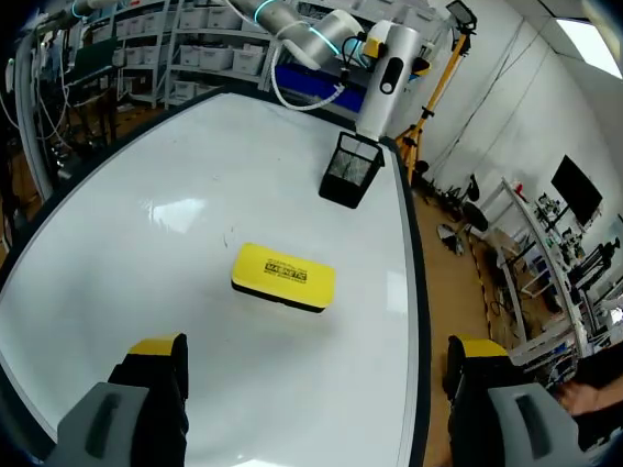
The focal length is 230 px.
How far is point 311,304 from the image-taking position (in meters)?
0.23

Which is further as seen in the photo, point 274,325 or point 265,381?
point 274,325

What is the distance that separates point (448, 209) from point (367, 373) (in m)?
2.60

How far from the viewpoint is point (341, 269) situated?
0.983 feet

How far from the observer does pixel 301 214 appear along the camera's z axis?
346 millimetres

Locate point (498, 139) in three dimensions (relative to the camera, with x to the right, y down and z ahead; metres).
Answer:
(2.074, -1.077, 1.799)

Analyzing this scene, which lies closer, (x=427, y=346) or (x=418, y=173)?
(x=427, y=346)

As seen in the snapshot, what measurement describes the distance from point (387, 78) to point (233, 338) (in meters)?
0.36

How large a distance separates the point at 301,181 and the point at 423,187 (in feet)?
7.67

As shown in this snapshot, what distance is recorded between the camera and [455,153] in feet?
6.87

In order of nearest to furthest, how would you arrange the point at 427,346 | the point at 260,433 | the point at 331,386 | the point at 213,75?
the point at 260,433 → the point at 331,386 → the point at 427,346 → the point at 213,75

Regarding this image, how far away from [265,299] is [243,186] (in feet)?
0.63

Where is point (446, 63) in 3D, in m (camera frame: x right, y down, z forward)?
(1.276, -1.650, 1.483)

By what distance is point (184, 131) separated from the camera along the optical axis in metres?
0.41

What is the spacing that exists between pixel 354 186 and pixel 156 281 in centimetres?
31.2

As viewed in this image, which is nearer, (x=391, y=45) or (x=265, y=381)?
(x=265, y=381)

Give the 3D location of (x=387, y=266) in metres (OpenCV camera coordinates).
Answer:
(0.112, 0.049, 0.328)

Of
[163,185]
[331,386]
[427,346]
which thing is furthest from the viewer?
[163,185]

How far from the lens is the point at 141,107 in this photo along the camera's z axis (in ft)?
6.48

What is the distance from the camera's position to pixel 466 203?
5.295 feet

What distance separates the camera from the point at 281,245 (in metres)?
0.30

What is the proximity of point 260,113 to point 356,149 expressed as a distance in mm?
339

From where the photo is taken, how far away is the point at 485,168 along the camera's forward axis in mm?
2090
